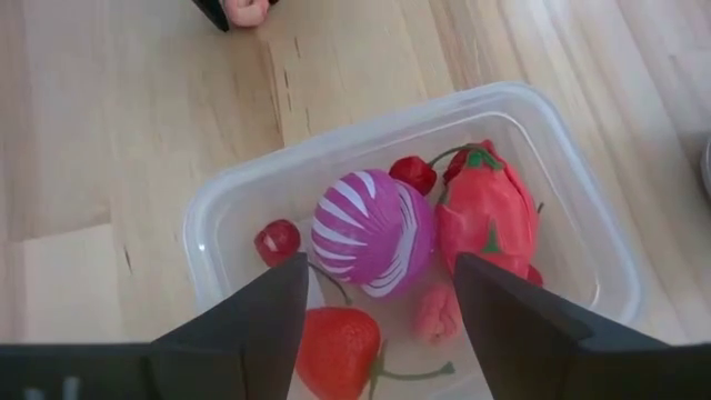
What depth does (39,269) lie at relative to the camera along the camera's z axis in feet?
0.56

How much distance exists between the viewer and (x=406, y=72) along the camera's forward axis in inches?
8.75

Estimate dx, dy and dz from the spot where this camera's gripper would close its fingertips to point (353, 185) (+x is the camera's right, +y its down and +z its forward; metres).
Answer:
(-0.010, -0.026, 0.046)

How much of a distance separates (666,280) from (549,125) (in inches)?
4.54

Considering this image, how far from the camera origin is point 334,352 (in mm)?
153

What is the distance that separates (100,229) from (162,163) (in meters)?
0.04

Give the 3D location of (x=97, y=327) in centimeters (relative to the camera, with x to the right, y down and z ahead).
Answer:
(-12.1, 5.9, 16.9)

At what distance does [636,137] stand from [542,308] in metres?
0.23

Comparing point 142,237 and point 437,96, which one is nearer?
point 142,237

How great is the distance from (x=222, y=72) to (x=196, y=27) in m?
0.03

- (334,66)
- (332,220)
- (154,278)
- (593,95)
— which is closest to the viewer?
(332,220)

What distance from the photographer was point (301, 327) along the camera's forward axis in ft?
0.31

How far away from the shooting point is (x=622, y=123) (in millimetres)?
235

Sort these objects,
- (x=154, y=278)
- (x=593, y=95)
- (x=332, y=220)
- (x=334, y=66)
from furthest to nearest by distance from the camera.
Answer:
(x=593, y=95) > (x=334, y=66) > (x=154, y=278) > (x=332, y=220)

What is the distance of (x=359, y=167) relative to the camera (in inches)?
8.03

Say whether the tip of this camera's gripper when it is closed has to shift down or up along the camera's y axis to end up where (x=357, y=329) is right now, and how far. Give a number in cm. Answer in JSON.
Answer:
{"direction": "down", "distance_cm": 3.7}

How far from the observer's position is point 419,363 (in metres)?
0.18

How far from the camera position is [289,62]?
21.4cm

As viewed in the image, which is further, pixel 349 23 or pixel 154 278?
pixel 349 23

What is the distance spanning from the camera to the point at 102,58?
0.20 m

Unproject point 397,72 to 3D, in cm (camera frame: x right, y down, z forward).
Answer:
(2.7, -8.0, 22.1)

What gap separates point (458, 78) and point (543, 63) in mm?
63

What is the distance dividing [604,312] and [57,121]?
31.8cm

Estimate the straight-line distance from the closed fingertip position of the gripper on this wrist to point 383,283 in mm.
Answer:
55

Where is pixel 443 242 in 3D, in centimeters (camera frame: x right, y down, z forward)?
(4.2, 1.8, 16.5)

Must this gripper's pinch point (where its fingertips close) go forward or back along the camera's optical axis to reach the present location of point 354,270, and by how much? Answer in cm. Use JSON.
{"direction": "forward", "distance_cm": 4.7}

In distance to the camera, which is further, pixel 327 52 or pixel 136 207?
pixel 327 52
